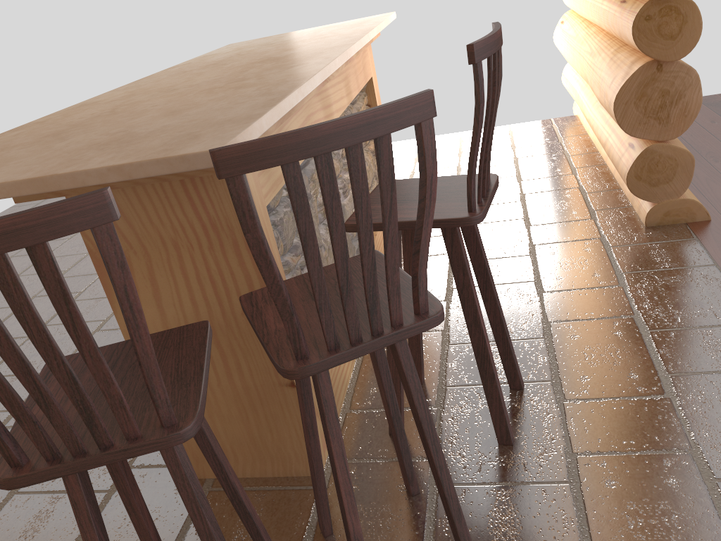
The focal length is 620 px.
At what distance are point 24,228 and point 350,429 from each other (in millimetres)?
1687

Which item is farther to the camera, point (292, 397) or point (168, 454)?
point (292, 397)

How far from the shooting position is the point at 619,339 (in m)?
2.55

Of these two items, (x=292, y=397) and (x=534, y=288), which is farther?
(x=534, y=288)

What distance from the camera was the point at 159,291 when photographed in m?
1.93

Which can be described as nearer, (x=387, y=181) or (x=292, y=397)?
(x=387, y=181)

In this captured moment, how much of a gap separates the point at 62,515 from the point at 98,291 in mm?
2101

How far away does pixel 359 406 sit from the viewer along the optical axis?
248 centimetres

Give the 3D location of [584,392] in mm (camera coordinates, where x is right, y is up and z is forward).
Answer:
(824, -448, 2302)

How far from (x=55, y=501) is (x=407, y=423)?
4.40 ft

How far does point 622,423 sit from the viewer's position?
212 centimetres

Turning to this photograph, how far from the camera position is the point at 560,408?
7.37 feet

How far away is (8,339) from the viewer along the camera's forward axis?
96cm

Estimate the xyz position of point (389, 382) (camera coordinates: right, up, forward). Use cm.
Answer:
(8, -31, 173)

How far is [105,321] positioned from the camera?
3.66 meters

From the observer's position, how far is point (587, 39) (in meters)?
4.26

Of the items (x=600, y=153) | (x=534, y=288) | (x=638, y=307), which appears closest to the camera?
(x=638, y=307)

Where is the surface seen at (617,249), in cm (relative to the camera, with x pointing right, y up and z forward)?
(133, 11, 324)

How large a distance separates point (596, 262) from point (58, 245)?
13.8 feet

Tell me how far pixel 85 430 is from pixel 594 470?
1514 mm

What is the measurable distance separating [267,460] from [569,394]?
1122 mm

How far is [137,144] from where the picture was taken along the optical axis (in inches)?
60.3

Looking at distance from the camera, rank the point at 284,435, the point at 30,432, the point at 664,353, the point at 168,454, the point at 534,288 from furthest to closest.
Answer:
the point at 534,288
the point at 664,353
the point at 284,435
the point at 168,454
the point at 30,432
